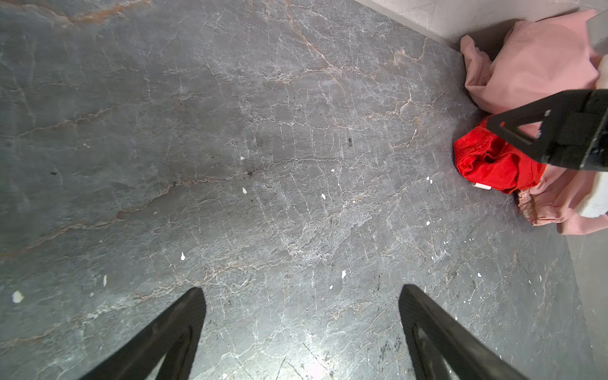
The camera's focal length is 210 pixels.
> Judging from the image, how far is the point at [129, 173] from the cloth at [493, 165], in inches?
Close to 16 inches.
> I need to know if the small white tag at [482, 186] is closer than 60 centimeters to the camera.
Yes.
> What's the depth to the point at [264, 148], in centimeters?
I'd estimate 18 centimeters.
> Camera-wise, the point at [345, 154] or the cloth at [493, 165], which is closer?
It looks like the point at [345, 154] is nearer.
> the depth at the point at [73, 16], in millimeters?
It's about 134 millimeters away.
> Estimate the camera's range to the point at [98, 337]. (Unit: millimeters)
117 millimeters from the camera.
